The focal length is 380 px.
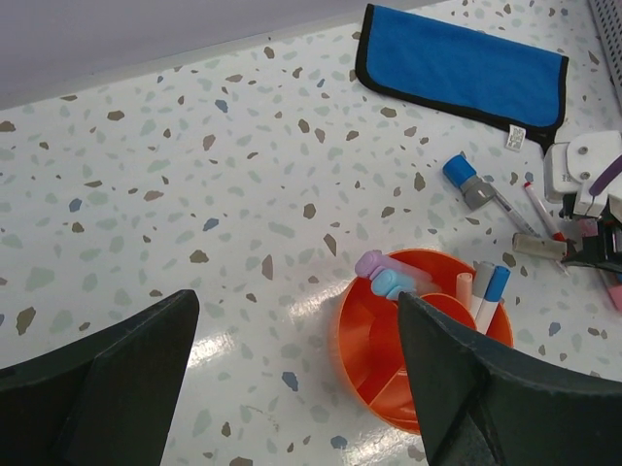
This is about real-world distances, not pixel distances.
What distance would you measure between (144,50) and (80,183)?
0.189 m

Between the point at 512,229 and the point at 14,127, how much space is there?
23.09 inches

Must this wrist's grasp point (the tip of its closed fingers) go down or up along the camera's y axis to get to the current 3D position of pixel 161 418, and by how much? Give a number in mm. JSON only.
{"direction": "down", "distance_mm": 30}

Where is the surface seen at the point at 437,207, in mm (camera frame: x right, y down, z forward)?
(143, -34, 450)

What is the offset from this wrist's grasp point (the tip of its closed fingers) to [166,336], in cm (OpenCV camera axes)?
(-3.8, 0.6, -3.3)

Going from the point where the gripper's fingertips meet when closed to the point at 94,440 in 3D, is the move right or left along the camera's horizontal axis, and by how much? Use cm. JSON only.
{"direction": "left", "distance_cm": 3.8}

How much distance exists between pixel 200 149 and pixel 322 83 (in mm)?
179

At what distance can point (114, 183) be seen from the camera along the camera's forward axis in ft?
1.355

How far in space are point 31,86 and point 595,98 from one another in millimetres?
739

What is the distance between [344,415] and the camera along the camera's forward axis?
36.6cm

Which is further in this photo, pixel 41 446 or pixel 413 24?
pixel 413 24

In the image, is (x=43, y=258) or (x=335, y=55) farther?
(x=335, y=55)

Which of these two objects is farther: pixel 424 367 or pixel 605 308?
pixel 605 308

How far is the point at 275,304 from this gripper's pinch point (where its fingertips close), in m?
0.251

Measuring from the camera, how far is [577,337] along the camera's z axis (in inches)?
16.48

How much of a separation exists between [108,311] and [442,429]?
0.364 meters

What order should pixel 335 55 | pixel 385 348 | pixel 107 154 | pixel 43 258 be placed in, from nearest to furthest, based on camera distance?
pixel 385 348
pixel 43 258
pixel 107 154
pixel 335 55

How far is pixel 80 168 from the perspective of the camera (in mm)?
413

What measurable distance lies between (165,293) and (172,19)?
324mm

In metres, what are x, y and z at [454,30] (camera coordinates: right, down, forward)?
(0.193, -0.290, 0.529)

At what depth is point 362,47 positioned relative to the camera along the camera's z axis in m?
0.506

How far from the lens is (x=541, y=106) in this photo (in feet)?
1.668

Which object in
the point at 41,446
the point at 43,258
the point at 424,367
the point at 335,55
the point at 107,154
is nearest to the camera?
the point at 41,446

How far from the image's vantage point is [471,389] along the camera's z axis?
80mm

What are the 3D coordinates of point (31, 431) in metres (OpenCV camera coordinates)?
(-0.046, 0.031, 0.060)

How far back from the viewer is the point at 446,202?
1.488ft

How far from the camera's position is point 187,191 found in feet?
1.377
